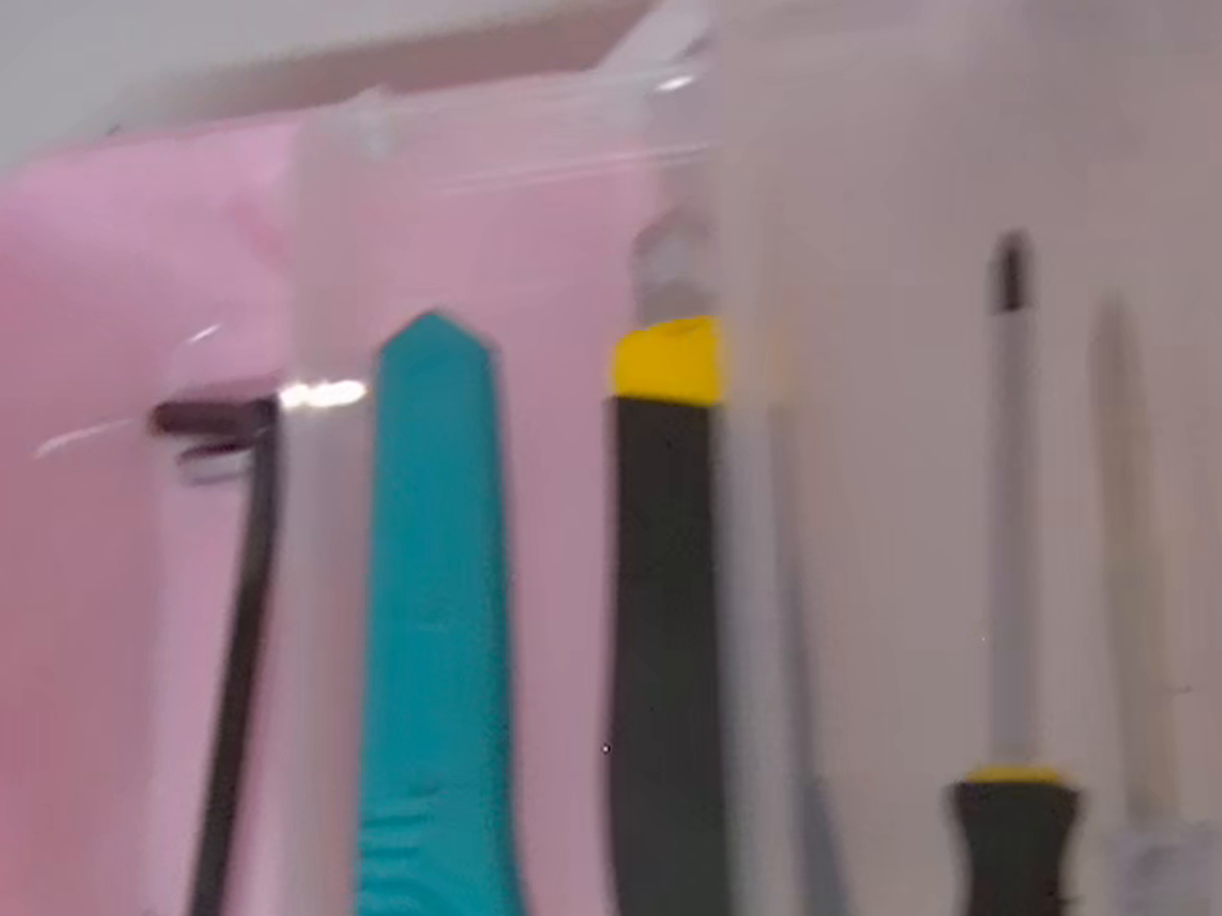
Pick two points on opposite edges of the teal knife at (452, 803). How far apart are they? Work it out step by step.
Real size: about 2.7 cm
Edge pixels: (358, 808), (512, 800)
Size in the image = sqrt((512 - 358)^2 + (808 - 800)^2) = 154 px
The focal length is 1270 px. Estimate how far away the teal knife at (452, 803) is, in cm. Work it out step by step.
Distance = focal length * real size / size in the image = 1270 * 2.7 / 154 = 22.3 cm
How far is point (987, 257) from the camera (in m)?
0.19
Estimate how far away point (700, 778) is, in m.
0.21
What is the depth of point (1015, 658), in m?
0.18
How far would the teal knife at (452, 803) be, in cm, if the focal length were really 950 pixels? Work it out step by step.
Distance = focal length * real size / size in the image = 950 * 2.7 / 154 = 16.7 cm
